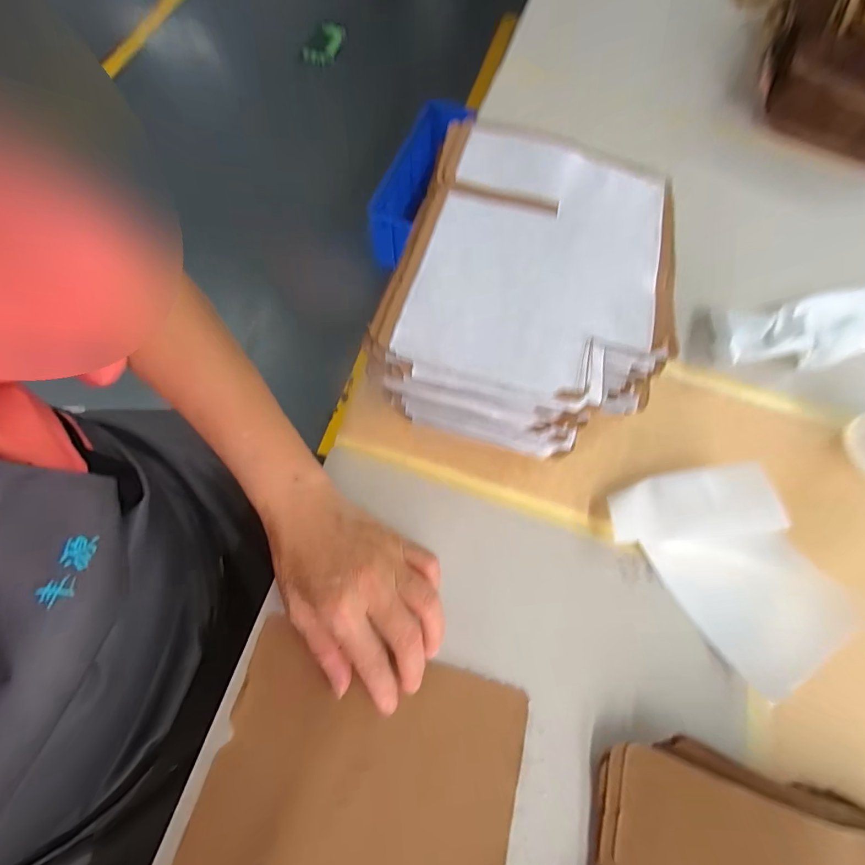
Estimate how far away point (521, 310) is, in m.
0.311
